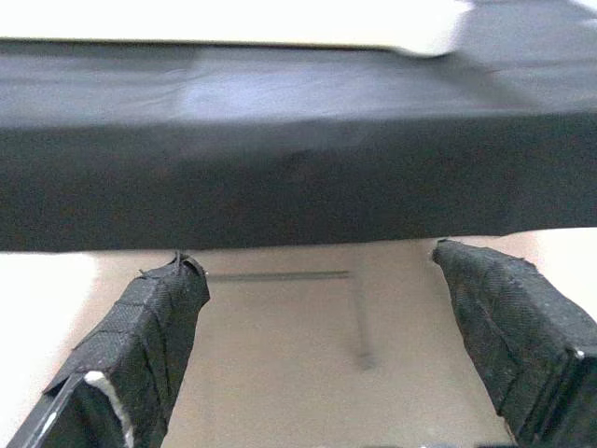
Pixel (396, 360) sits 83.8 centimetres from the camera.
Pixel (317, 141) sits 25.1 centimetres from the camera.
Pixel (468, 95) sits 27.9 centimetres from the camera.
Pixel (480, 364) sits 8.4 centimetres from the camera.
Pixel (208, 165) sits 26.0 centimetres from the camera.
